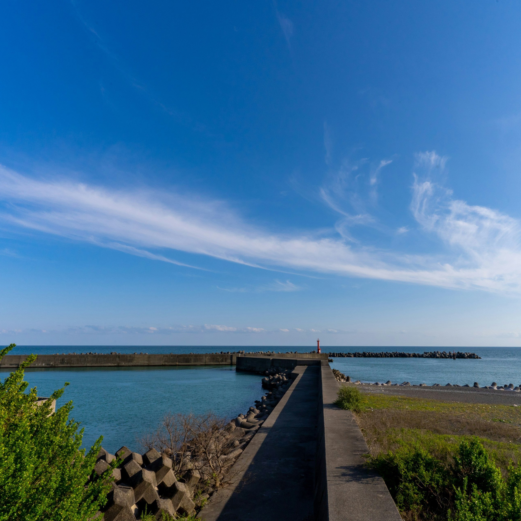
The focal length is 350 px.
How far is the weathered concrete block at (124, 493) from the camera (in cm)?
414.8
